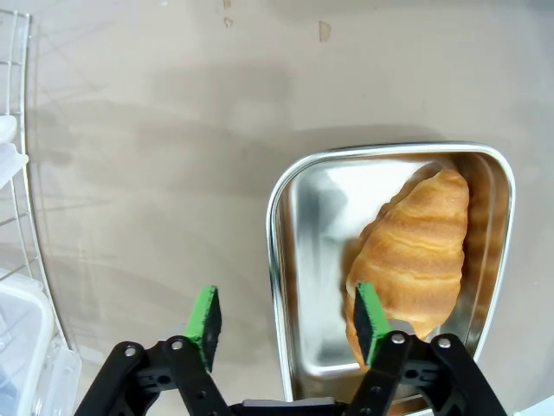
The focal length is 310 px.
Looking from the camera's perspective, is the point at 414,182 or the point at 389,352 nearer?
the point at 389,352

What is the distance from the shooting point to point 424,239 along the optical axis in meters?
0.156

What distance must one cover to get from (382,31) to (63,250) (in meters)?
0.261

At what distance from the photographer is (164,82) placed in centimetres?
16.5

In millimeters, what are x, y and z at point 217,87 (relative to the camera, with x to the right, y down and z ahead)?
(-33, -69, 166)

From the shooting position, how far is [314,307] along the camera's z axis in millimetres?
202

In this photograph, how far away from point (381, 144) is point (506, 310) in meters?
0.197

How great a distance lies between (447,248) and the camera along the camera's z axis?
153 millimetres

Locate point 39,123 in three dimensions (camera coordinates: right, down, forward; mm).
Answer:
(-166, -61, 170)

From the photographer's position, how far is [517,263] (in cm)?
19.7

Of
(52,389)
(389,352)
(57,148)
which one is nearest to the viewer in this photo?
(389,352)

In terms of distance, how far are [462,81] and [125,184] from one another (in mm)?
222

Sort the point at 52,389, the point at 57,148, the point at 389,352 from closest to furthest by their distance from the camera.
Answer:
1. the point at 389,352
2. the point at 52,389
3. the point at 57,148

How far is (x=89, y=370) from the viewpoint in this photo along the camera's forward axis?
23.4 centimetres

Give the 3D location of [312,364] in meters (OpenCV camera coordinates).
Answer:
(0.027, 0.118, 0.220)

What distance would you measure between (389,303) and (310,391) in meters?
0.112

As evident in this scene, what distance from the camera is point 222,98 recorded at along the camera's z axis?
0.550 feet

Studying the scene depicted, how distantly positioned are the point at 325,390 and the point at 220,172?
180mm

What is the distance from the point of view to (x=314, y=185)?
0.181 meters

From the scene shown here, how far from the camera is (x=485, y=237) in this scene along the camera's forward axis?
0.492 ft

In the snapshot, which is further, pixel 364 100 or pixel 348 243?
pixel 348 243

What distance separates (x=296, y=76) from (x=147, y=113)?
8.9 cm
